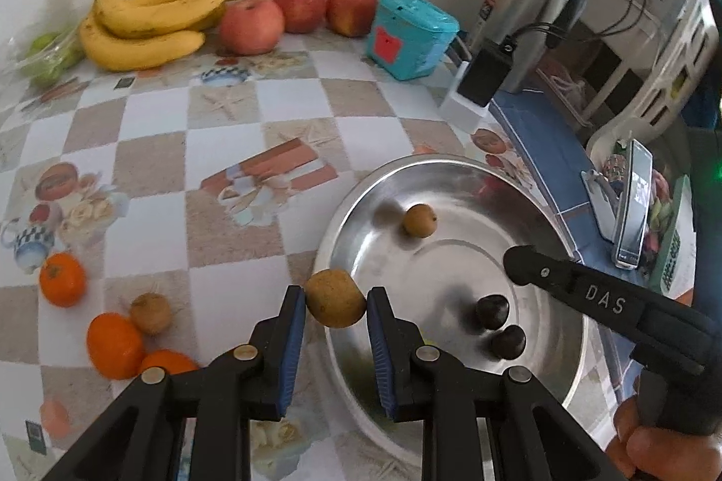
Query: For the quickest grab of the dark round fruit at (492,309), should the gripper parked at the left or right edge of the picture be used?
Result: right
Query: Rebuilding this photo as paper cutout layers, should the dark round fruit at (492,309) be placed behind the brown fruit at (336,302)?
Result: yes
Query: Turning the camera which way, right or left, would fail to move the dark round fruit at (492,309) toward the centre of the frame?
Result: left
